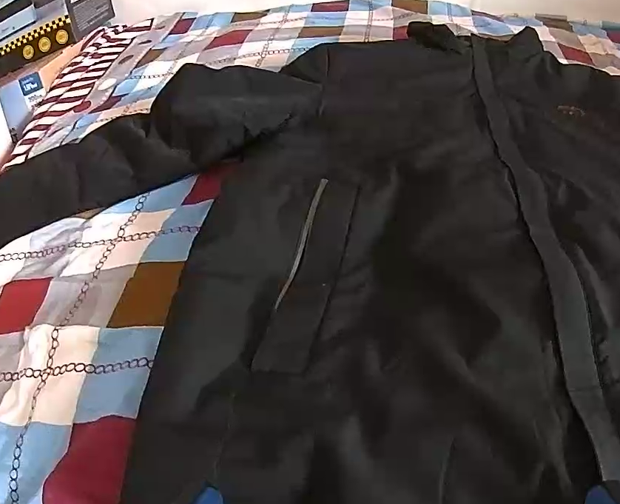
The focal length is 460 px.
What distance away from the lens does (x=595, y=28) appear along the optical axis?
2.526 ft

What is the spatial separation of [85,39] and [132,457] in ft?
3.126

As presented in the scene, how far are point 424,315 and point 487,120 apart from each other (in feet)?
0.960

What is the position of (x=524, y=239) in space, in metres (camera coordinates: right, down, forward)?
(0.148, -0.013, 0.296)

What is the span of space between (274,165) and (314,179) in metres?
0.042

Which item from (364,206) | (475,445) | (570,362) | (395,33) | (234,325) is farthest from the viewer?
(395,33)

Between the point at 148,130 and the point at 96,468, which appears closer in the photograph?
the point at 96,468

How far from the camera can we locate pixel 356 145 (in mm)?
409

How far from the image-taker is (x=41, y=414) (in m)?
0.268

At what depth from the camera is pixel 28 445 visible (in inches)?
9.90

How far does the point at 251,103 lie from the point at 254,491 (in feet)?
1.268

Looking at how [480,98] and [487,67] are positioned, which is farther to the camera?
[487,67]

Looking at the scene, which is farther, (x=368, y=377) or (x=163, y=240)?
(x=163, y=240)

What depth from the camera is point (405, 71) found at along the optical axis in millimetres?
537

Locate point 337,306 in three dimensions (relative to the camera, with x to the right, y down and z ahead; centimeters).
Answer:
(1.7, 3.4, 27.9)

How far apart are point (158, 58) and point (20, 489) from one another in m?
0.721

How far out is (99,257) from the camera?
0.386 metres

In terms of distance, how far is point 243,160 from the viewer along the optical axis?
0.399 metres

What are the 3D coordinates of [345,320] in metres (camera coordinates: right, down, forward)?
(0.021, 0.040, 0.268)

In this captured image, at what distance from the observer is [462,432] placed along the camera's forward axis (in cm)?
19.5

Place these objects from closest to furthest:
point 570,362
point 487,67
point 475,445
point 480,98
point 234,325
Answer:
1. point 475,445
2. point 570,362
3. point 234,325
4. point 480,98
5. point 487,67

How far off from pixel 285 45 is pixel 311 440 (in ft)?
2.208

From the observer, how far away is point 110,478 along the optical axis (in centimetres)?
23.0
